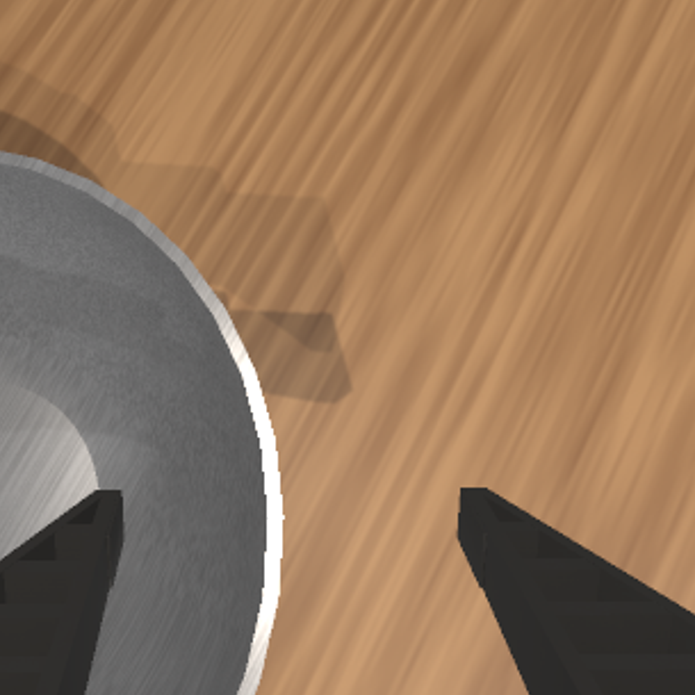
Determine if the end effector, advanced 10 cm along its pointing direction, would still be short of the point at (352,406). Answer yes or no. no
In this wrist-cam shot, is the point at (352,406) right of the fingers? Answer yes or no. yes
